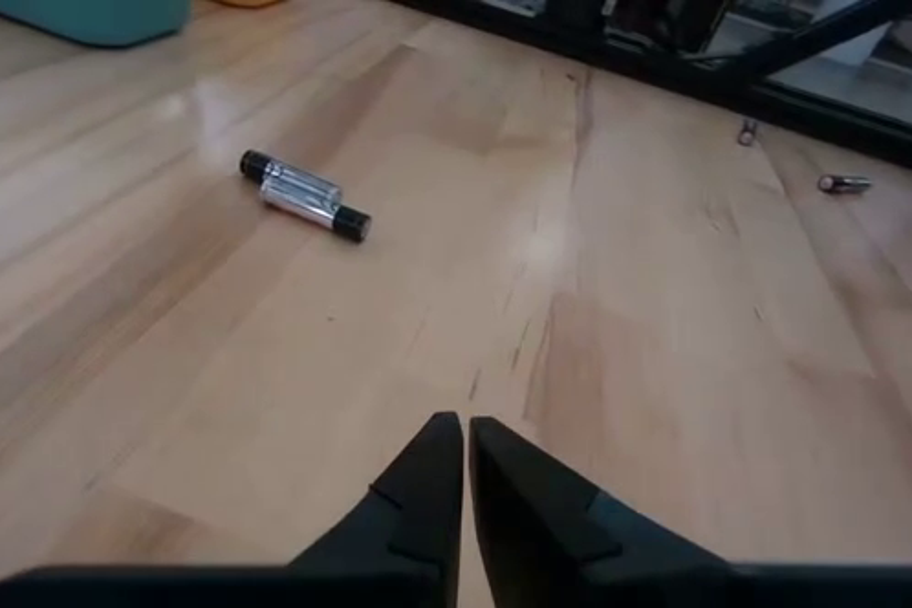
how much distance between gripper fingers and the battery near (295,191)
I need it in cm.
=> From the end effector fingertips to the battery near (295,191) it is 15.0 centimetres.
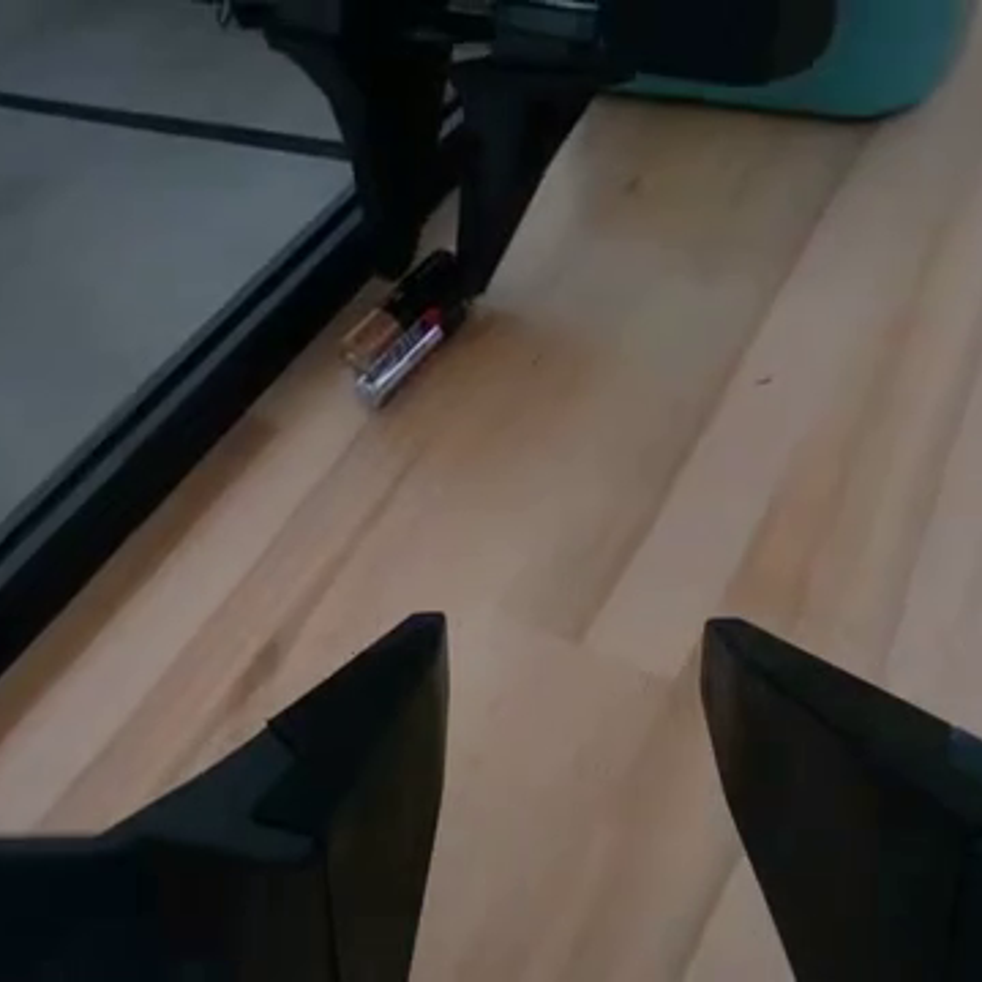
how much distance between gripper fingers and the teal bin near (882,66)
I need it in cm.
=> From the end effector fingertips to the teal bin it is 26.1 centimetres.
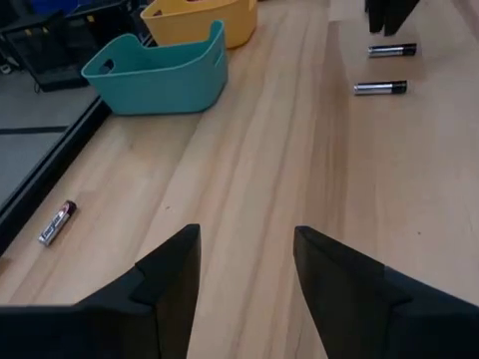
how much distance between gripper fingers and the teal bin near (165,79)
I need it in cm.
=> From the end effector fingertips to the teal bin near (165,79) it is 24.6 centimetres.
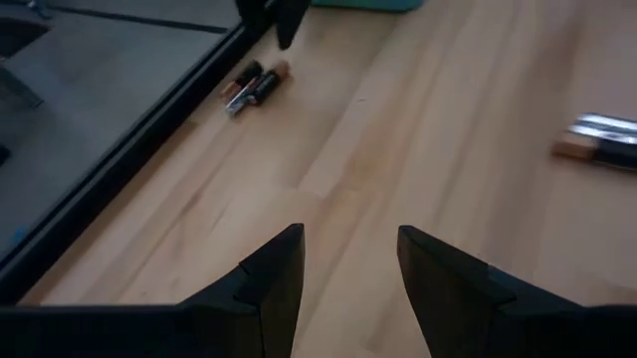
how much distance between gripper fingers and the Duracell battery near (598,140)
I need it in cm.
=> From the end effector fingertips to the Duracell battery near (598,140) it is 17.2 centimetres.
